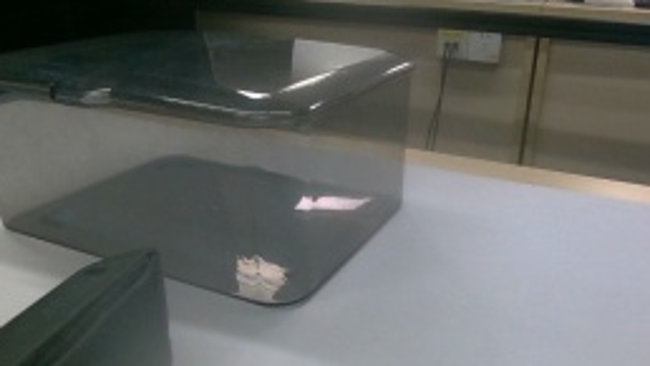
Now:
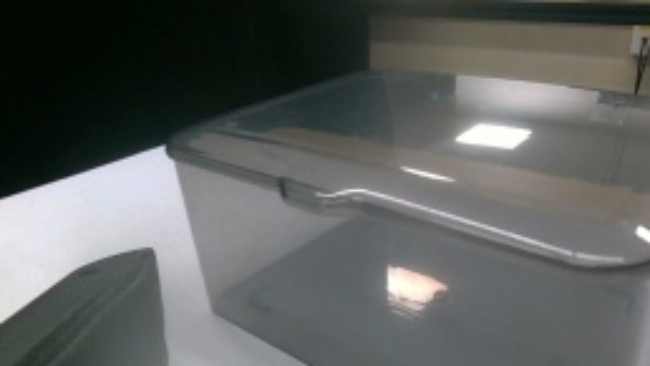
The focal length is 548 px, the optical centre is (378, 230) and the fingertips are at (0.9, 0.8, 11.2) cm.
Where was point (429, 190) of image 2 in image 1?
[161, 86]
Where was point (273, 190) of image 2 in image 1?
[47, 99]
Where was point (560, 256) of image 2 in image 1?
[230, 113]
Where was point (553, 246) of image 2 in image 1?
[226, 108]
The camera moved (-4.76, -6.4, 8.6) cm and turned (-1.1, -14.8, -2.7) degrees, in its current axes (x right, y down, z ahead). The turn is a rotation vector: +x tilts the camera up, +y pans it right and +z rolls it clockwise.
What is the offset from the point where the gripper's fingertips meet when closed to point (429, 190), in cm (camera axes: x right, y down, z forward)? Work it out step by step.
Match in image 1: (161, 86)
Lens distortion: small
With the camera's turn undone = (161, 86) rotated by (1.1, 14.8, 2.7) degrees = (319, 78)
Shift in y = 78 - 190 = -112 px
Pixels from centre = 78 - 230 = -152 px
Depth = (focal length × move down - pixels from centre × move ahead) / shift = (548 × (-6.4) - (-152) × 8.6) / (-112) = (-3507.2 - (-1307.2)) / (-112) = -2200 / (-112) = 19.6 cm
Right of the camera = (x - centre x) × depth / focal length = (429 - 378) × 19.6 / 548 = 1.8 cm
Down from the camera = (y - centre y) × depth / focal length = (190 - 230) × 19.6 / 548 = -1.4 cm
From the fingertips = (right, down, depth) - fingertips = (1.8, -1.4, 19.6) - (0.9, 0.8, 11.2) = (0.9, -2.2, 8.4) cm
If I closed now, would that point be between the fingertips? no
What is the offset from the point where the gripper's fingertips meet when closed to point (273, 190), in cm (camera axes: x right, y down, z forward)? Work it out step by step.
Match in image 1: (47, 99)
Lens distortion: small
With the camera's turn undone = (47, 99) rotated by (1.1, 14.8, 2.7) degrees = (222, 92)
Shift in y = 92 - 190 = -98 px
Pixels from centre = 92 - 230 = -138 px
Depth = (focal length × move down - pixels from centre × move ahead) / shift = (548 × (-6.4) - (-138) × 8.6) / (-98) = (-3507.2 - (-1186.8)) / (-98) = -2320.4 / (-98) = 23.7 cm
Right of the camera = (x - centre x) × depth / focal length = (273 - 378) × 23.7 / 548 = -4.5 cm
Down from the camera = (y - centre y) × depth / focal length = (190 - 230) × 23.7 / 548 = -1.7 cm
From the fingertips = (right, down, depth) - fingertips = (-4.5, -1.7, 23.7) - (0.9, 0.8, 11.2) = (-5.4, -2.5, 12.5) cm
If I closed now, would that point be between the fingertips? no
